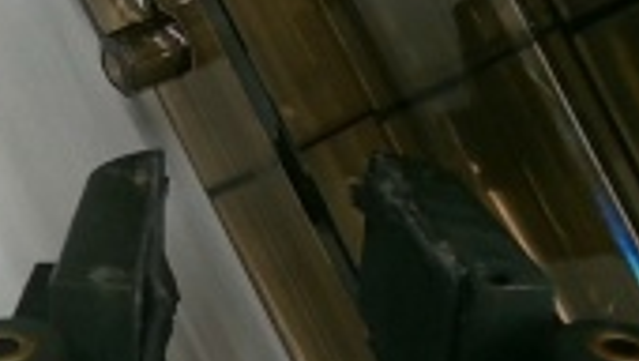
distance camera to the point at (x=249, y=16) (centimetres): 9.8
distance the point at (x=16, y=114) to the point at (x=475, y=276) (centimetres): 8.3
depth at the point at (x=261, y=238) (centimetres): 11.5
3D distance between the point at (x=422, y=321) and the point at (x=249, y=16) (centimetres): 4.2
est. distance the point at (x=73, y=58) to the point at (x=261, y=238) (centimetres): 4.6
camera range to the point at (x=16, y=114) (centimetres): 12.5
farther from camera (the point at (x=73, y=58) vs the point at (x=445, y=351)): point at (x=73, y=58)
